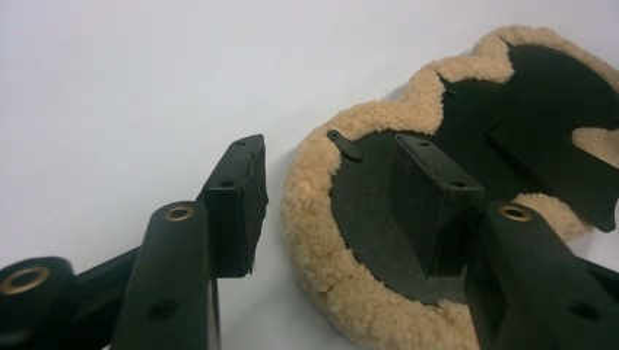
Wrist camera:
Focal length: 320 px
Q1. Find the depth of the surface at (489, 334). [meters] A rough figure will do. Tell me briefly.
A1. The camera is 0.07 meters from the surface at (489, 334).

Q2. is the surface at (81, 37) behind the surface at (432, 37) depth-wise
Return a boolean.
A2. False

Q3. What's the depth to the surface at (194, 32), in meters? A rough figure will do. Tell me briefly.
A3. It's roughly 0.23 meters from the lens.

